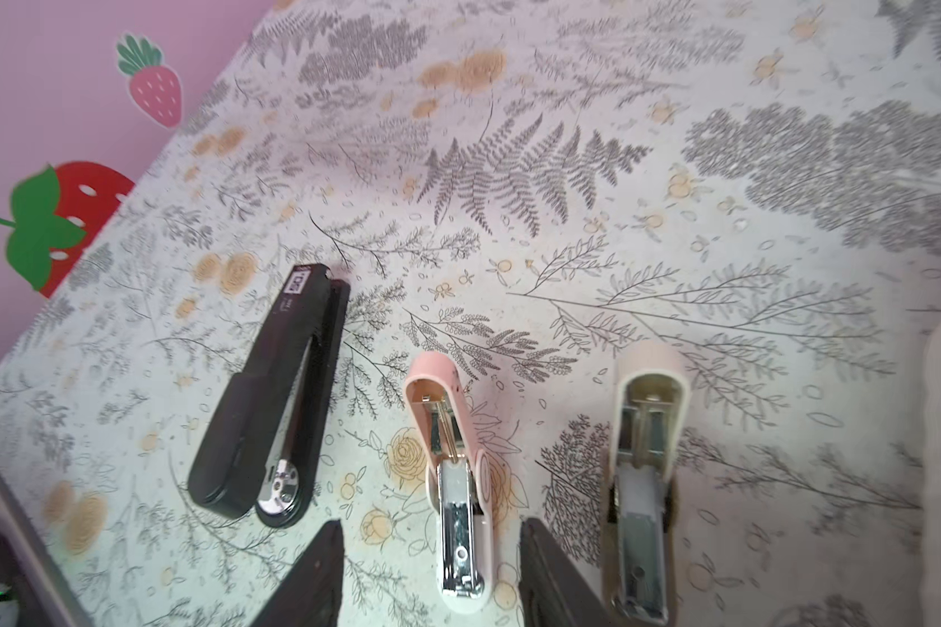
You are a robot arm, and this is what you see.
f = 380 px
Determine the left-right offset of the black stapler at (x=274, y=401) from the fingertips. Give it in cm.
Left: 8.5 centimeters
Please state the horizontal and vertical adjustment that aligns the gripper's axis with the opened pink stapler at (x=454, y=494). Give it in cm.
Right: 1.2 centimeters, then down: 6.1 centimeters
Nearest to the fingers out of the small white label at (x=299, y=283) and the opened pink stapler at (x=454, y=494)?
The opened pink stapler
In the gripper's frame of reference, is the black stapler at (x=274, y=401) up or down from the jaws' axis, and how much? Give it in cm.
Down: 4.0 centimeters
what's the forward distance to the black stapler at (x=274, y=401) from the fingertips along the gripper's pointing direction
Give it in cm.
10.7 centimeters
